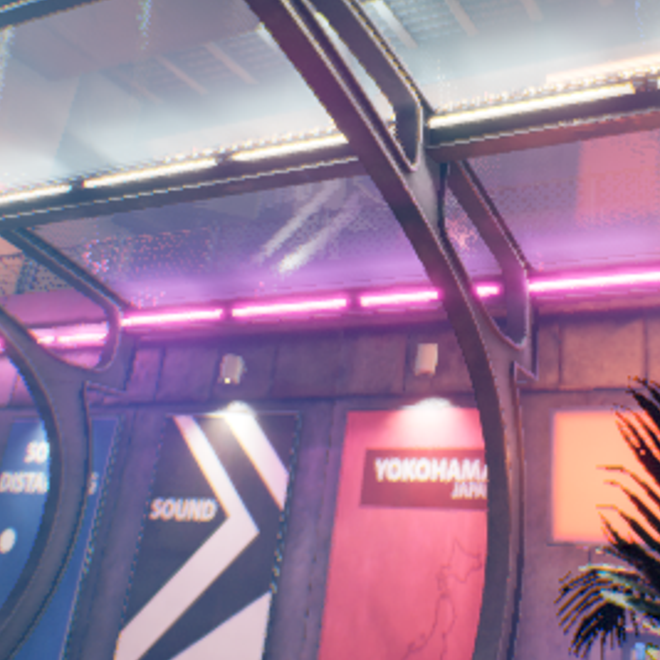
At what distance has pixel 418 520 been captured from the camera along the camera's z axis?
11.2 meters

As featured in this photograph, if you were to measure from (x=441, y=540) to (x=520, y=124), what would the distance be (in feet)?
19.3

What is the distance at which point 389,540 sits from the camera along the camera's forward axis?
447 inches

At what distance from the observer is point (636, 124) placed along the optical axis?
682 cm

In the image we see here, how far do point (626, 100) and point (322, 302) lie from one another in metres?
6.03

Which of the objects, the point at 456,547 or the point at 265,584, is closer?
the point at 456,547

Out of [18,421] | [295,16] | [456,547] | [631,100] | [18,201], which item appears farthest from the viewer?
[18,421]

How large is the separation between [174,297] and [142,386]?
165cm

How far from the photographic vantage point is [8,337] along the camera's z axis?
40.6ft

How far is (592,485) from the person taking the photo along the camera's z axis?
9.82m

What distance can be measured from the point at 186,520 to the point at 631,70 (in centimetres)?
1367

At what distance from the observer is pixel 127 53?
20.3 m

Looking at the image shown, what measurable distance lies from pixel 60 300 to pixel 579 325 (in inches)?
421

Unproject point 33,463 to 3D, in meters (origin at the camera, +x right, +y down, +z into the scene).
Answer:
(-5.02, 2.17, 15.65)

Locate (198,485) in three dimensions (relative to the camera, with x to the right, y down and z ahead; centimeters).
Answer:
(-190, 231, 1345)

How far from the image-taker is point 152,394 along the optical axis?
14747 millimetres

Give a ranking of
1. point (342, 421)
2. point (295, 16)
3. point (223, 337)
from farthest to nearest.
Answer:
point (223, 337), point (342, 421), point (295, 16)

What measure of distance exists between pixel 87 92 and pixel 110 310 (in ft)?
39.7

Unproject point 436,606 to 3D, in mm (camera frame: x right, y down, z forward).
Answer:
(1460, 3471, 10721)

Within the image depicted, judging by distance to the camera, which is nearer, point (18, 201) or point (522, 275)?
point (522, 275)

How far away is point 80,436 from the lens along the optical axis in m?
13.5

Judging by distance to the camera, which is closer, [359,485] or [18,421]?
[359,485]

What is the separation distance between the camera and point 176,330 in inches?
533
